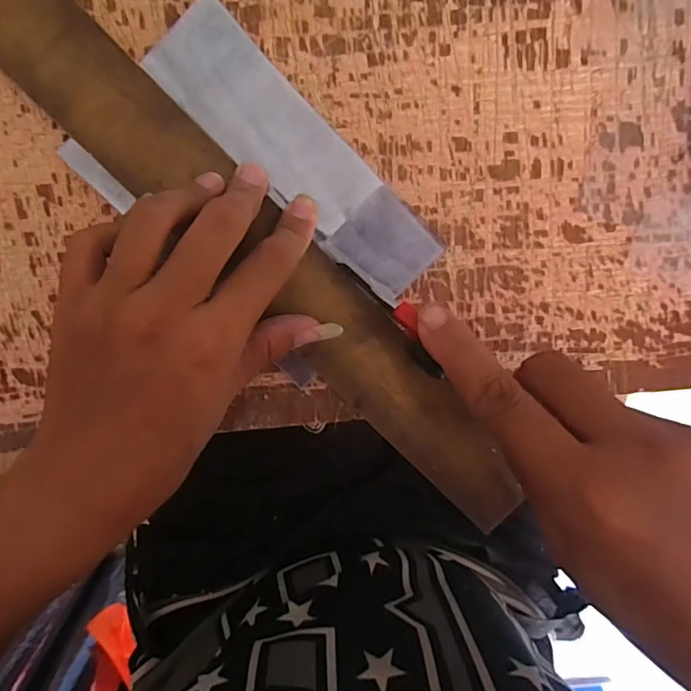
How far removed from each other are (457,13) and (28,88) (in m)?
0.21

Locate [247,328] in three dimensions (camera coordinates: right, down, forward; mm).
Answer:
(-43, -8, 211)

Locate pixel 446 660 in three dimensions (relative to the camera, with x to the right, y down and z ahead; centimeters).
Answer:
(5.0, 16.2, 26.9)

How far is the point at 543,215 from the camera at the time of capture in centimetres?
27.5

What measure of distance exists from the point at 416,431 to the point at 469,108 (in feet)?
0.56

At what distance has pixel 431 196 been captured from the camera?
0.27 m

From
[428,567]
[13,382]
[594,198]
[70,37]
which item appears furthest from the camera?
[428,567]

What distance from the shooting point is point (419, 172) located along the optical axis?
26.2cm

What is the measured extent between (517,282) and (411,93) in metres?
0.11

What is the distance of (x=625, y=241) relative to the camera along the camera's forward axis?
0.929ft

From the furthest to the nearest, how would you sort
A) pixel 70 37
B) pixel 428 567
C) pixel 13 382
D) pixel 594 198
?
pixel 428 567 > pixel 594 198 > pixel 13 382 > pixel 70 37

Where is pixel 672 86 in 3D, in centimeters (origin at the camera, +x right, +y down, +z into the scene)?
(16.6, -13.4, 27.3)

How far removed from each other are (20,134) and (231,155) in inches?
4.13

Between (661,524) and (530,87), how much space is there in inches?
8.21

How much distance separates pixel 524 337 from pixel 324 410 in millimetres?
117

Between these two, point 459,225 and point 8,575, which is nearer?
point 8,575

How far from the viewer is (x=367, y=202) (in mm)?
255

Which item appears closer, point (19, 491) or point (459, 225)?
point (19, 491)

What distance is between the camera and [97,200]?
0.24 meters

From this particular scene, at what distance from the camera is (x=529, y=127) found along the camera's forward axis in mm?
266

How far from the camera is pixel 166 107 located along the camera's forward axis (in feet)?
0.76

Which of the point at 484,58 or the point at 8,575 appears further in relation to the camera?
the point at 484,58

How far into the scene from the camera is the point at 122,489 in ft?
0.65
